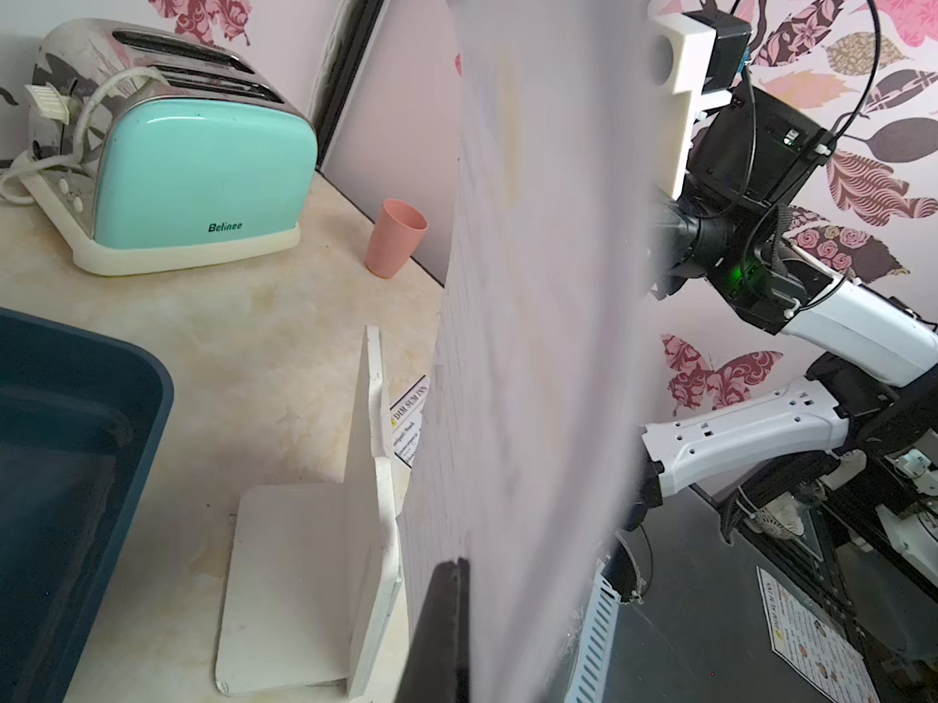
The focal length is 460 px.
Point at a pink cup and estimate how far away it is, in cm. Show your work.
Pixel: (398, 228)
Edge pixels: (381, 277), (409, 204)
Size in pixels = sqrt((409 - 381)^2 + (277 - 204)^2) = 78 px
Real size ≈ 12.1 cm
Distance = focal length * real size / size in pixels = 460 * 12.1 / 78 = 71.4 cm
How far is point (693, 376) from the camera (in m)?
0.792
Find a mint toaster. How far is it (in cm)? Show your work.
Pixel: (178, 187)
Edge pixels: (138, 272), (189, 40)
Size in pixels = sqrt((189 - 138)^2 + (272 - 40)^2) = 238 px
Real size ≈ 25.9 cm
Distance = focal length * real size / size in pixels = 460 * 25.9 / 238 = 50.1 cm
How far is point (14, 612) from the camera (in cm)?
28.8
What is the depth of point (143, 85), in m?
0.435
